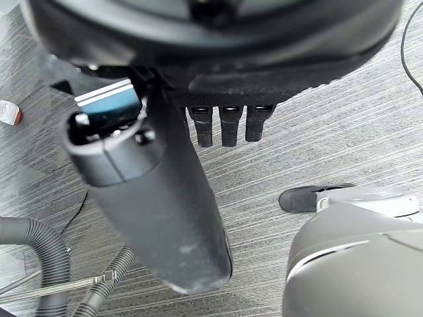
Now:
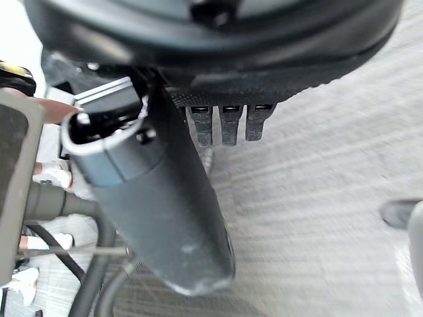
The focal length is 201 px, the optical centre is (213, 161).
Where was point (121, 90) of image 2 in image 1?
moved
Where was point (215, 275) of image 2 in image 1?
on the gripper
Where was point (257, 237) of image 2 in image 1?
[234, 223]
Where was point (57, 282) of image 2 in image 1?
out of view
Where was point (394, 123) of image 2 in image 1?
[349, 95]
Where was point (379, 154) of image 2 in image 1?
[338, 125]
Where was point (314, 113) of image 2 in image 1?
hidden
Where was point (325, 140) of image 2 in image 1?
[289, 116]
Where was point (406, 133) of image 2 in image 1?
[359, 103]
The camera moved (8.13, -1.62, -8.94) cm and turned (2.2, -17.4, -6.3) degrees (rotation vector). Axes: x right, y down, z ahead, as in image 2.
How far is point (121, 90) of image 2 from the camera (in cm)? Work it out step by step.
Same point in image 1: it moved, so can't triangulate
Depth by eye ≈ 5.3 cm
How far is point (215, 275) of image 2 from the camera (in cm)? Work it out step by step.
Same point in image 1: it moves with the camera, so can't triangulate
Depth by eye ≈ 8.5 cm
